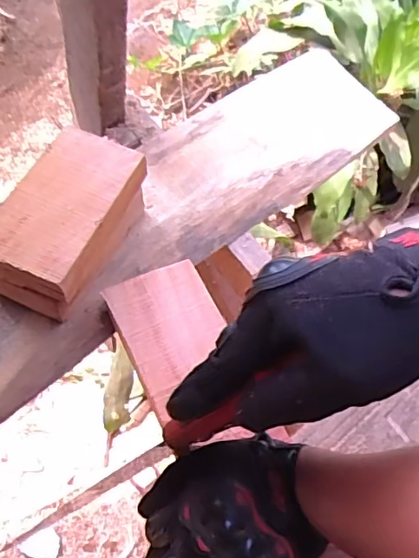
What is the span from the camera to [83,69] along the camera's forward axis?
0.612m

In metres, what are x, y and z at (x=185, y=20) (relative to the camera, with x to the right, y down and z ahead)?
(-0.107, -1.130, 2.403)

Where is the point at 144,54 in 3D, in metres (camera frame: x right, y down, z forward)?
(-0.282, -0.974, 2.372)

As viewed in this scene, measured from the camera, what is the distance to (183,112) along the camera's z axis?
232.4 centimetres

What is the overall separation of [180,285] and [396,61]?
0.818 m

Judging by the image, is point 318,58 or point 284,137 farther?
point 318,58

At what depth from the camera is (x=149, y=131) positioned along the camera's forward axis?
677 mm

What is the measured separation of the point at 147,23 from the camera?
8.346ft

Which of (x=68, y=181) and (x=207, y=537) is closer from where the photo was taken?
(x=207, y=537)

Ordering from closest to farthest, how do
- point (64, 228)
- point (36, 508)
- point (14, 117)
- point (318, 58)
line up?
point (64, 228) < point (318, 58) < point (36, 508) < point (14, 117)

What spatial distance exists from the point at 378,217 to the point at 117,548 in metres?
0.987

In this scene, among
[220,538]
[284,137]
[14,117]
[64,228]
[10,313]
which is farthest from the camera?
[14,117]

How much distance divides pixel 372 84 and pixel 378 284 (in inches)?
39.71

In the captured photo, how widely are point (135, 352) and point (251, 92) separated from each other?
15.52 inches

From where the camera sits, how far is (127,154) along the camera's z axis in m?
0.520

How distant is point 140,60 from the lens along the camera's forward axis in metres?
2.343

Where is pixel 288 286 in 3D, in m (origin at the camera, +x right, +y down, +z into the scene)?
(0.040, 0.004, 0.280)

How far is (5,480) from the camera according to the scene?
1.310 metres

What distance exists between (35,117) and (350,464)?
2330 millimetres

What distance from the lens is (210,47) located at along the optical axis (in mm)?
2182

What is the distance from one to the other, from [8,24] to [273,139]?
89.98 inches

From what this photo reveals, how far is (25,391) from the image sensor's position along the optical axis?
497 millimetres

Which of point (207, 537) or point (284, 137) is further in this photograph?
point (284, 137)
